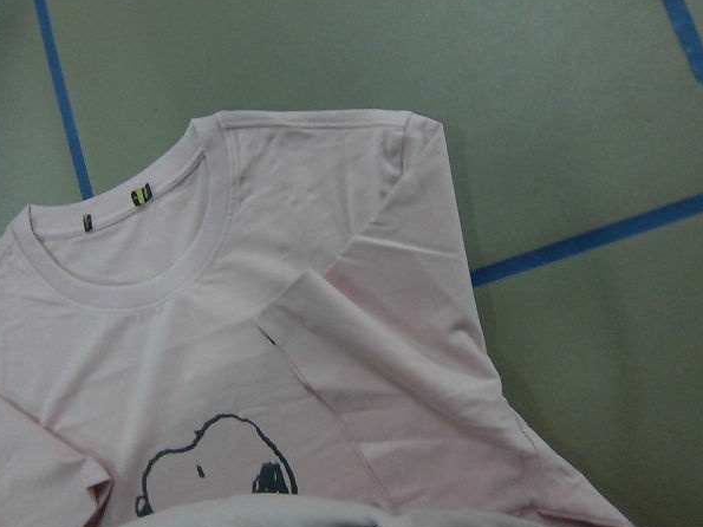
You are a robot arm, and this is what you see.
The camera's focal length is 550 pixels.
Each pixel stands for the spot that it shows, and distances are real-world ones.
- how far is it point <238, 240> to point <464, 288>
- 15.4 cm or so.
- Is point <238, 240> located more distant from the camera compared to point <464, 288>?
- Yes
- what is distance of point <633, 271> to the camera
- It's about 29.9 cm away.
- is point <338, 69> closer than 60 cm to the camera
- Yes
- What is the depth value of point <363, 295>?
- Approximately 33.8 cm.
- What's the distance from my viewpoint to point <153, 321>?
- Roughly 38.3 cm.
- How far into the scene is point <173, 350>, counting from the camera?
- About 37.6 cm from the camera.
